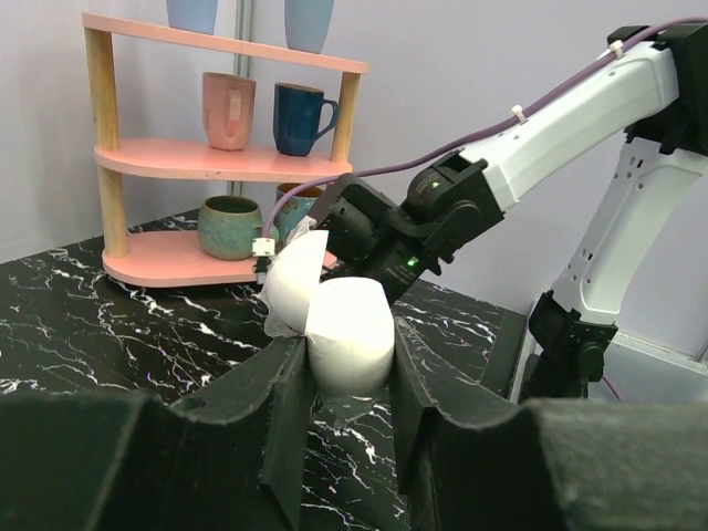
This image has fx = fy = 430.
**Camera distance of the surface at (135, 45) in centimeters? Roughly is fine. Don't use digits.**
seventy-three centimetres

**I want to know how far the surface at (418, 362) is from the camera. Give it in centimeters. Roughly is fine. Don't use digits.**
ten centimetres

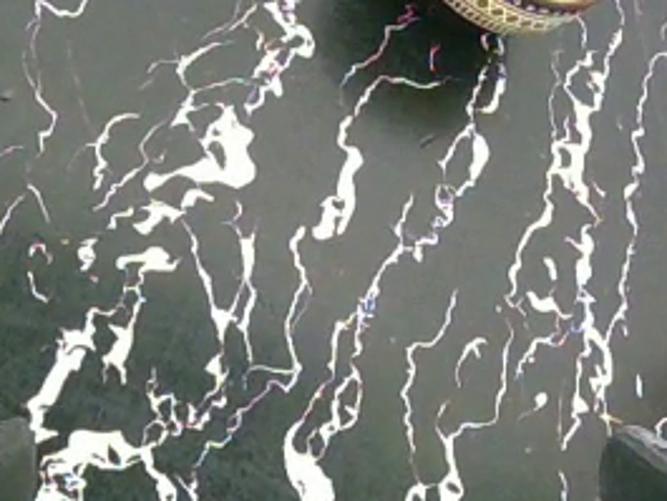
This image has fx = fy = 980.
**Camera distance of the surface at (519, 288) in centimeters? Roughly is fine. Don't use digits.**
forty-six centimetres

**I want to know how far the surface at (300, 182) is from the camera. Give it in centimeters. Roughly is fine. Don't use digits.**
forty-three centimetres

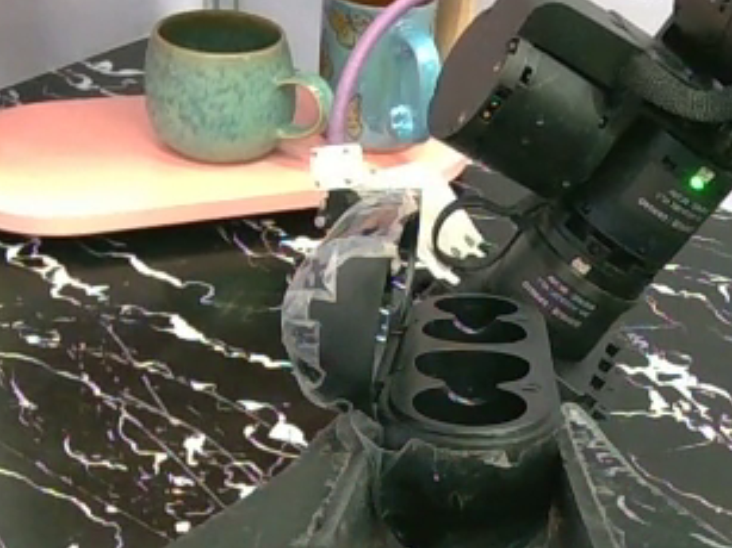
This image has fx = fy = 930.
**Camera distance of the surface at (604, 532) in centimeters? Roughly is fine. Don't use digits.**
nine centimetres

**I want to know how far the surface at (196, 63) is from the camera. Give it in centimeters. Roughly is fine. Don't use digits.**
sixty-four centimetres

